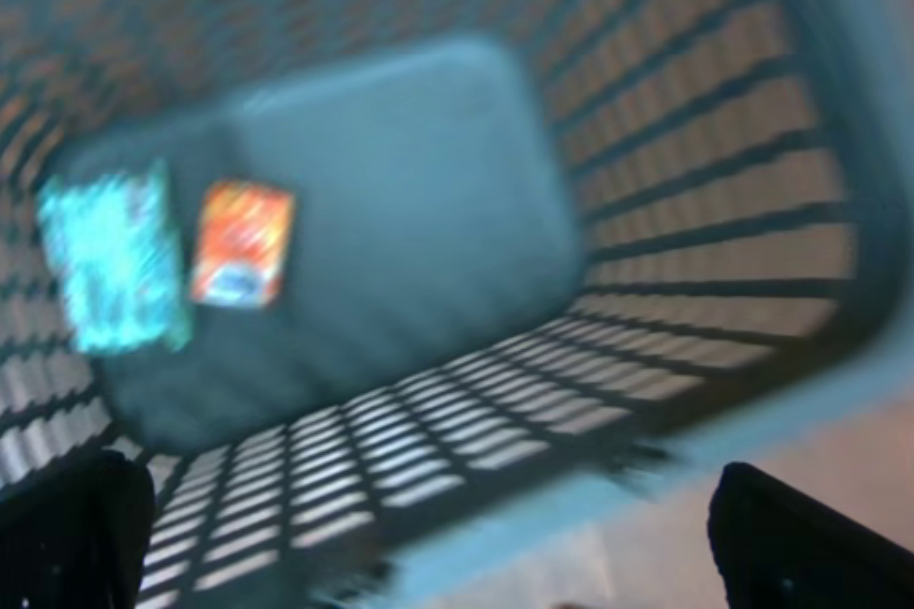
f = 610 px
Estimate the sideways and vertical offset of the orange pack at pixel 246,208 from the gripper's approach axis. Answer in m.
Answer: Left 0.120 m, then down 0.067 m
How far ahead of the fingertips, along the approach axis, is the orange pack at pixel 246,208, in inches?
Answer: 12.3 in
